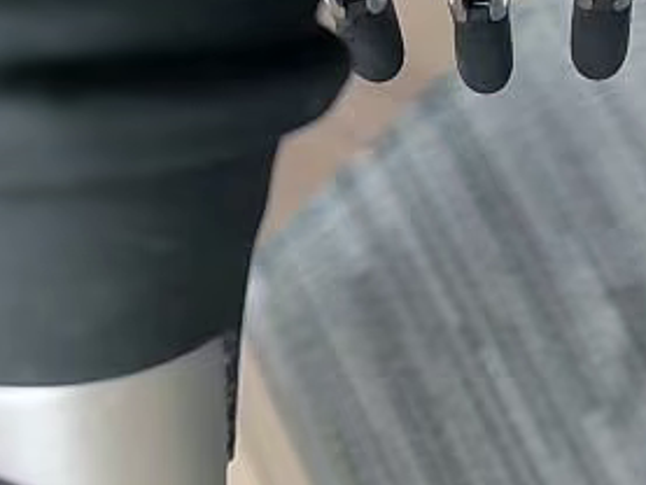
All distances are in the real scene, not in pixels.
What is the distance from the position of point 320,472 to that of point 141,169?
0.677 m

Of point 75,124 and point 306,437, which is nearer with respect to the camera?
point 75,124

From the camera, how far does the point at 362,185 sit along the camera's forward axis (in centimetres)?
69.8

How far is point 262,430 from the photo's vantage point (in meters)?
0.697

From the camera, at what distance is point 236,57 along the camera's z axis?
0.197ft

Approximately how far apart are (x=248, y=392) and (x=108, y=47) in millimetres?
675

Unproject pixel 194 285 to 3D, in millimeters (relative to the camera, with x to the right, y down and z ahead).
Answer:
(-11, 4, 69)

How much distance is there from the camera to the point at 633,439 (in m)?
0.570

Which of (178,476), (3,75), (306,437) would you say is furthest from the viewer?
(306,437)

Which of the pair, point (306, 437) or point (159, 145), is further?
point (306, 437)

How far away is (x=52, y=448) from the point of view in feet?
0.233

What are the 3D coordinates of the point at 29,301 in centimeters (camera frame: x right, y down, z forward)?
(-2.2, 0.5, 6.2)

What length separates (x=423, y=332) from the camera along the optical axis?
661mm

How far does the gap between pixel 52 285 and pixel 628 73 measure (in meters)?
0.611

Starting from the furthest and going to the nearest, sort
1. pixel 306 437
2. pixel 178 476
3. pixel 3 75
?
pixel 306 437 → pixel 178 476 → pixel 3 75

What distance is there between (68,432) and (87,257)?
0.018m

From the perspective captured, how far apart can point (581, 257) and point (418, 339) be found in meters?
0.164

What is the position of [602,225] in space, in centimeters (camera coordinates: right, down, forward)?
(23.3, -1.4, 59.1)

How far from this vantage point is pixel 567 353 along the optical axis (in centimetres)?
59.9

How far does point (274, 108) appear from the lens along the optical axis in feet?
0.209

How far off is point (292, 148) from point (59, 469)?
1.738ft

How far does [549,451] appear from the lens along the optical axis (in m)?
0.601
